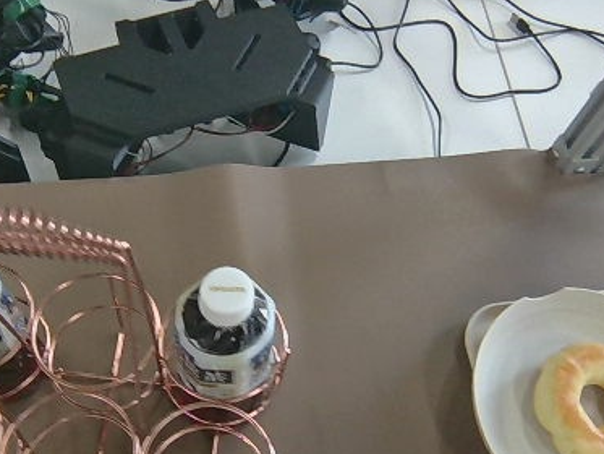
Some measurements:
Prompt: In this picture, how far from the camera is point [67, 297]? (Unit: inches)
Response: 25.0

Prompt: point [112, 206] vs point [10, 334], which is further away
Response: point [112, 206]

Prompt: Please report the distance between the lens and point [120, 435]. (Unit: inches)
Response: 22.9

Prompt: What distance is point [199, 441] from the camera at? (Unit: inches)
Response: 23.1

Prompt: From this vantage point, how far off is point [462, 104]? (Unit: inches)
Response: 36.6

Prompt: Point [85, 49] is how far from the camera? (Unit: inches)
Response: 35.0

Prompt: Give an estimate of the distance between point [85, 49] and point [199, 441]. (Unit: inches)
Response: 20.4

